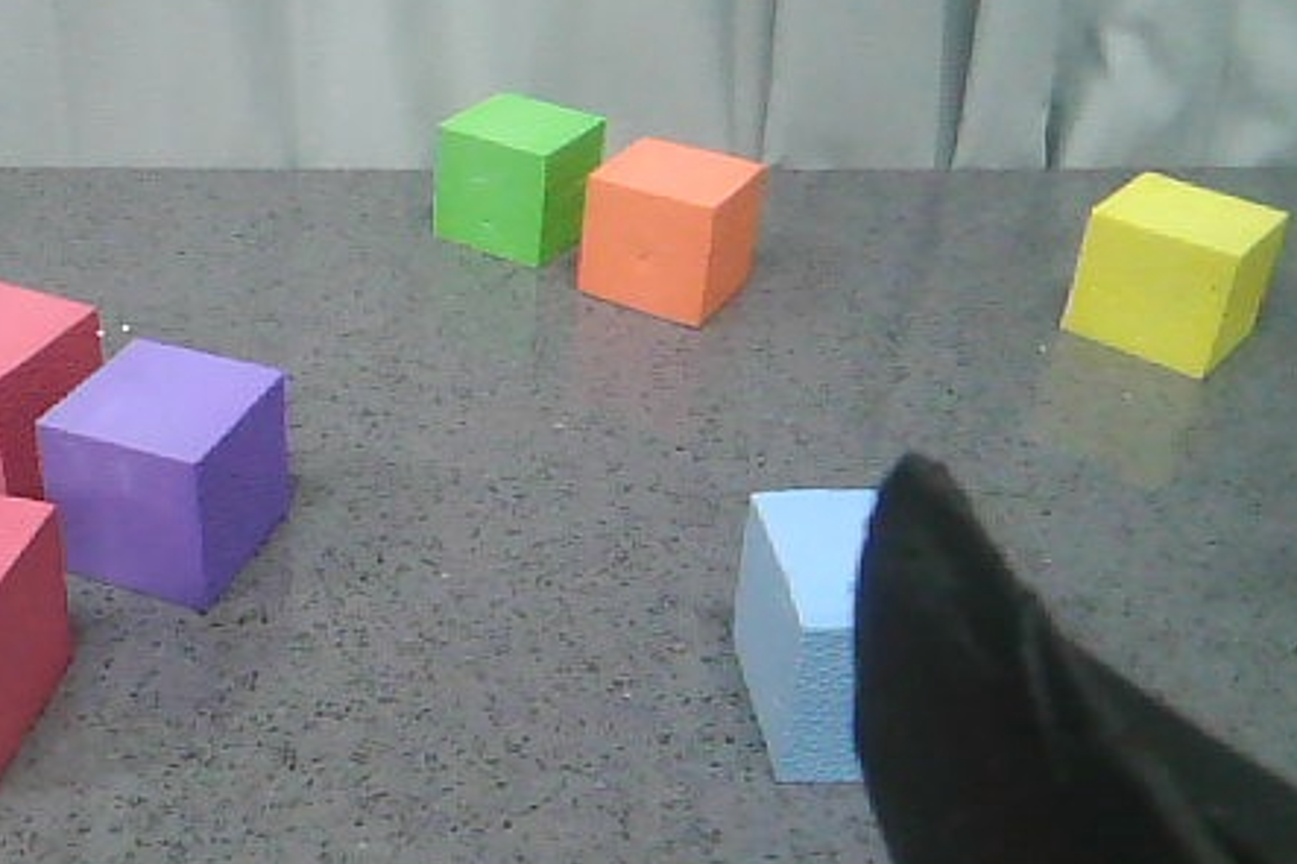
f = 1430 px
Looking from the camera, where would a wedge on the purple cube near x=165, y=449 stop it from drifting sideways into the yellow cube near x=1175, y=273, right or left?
right
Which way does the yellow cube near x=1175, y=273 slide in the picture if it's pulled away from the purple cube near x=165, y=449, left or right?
right
